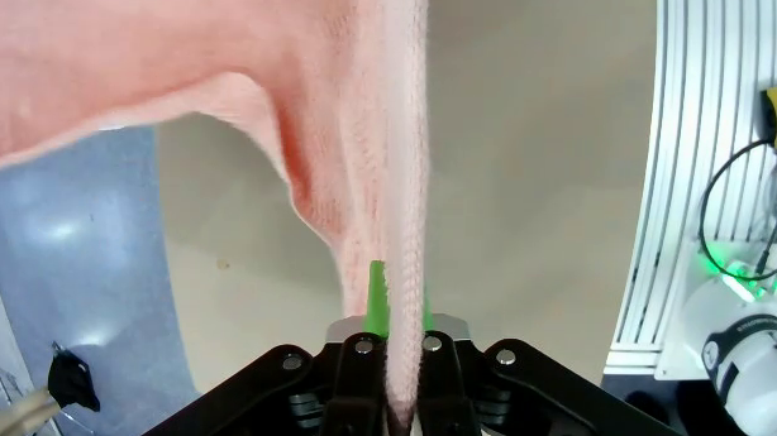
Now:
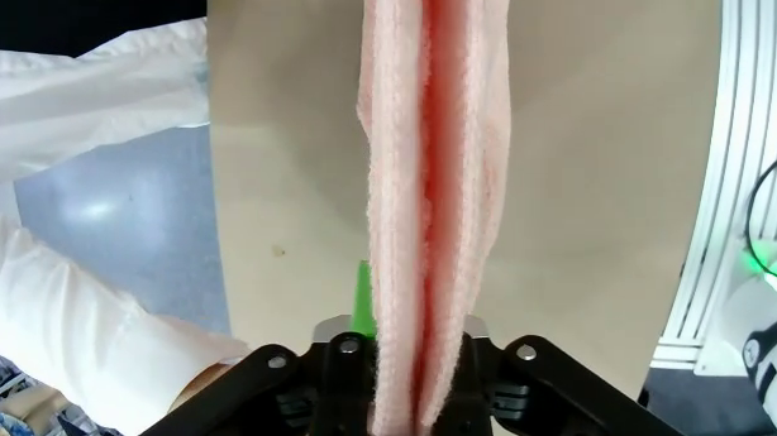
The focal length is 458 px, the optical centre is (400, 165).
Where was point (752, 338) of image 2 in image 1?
[710, 340]
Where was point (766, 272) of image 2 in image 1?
[723, 273]
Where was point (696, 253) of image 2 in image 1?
[649, 256]
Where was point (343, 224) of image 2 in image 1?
[284, 235]
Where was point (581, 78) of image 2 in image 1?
[515, 82]
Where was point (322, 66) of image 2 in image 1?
hidden
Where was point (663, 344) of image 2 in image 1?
[618, 350]
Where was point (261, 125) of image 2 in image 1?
[202, 138]
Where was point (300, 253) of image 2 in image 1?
[244, 265]
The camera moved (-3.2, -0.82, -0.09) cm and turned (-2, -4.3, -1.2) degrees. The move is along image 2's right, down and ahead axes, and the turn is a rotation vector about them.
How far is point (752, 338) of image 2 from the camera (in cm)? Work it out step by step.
Same point in image 1: (710, 340)
Lens distortion: too large to triangulate
Estimated depth ≈ 44.9 cm
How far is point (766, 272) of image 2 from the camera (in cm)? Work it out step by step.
Same point in image 1: (723, 273)
Lens distortion: too large to triangulate
Estimated depth ≈ 49.9 cm
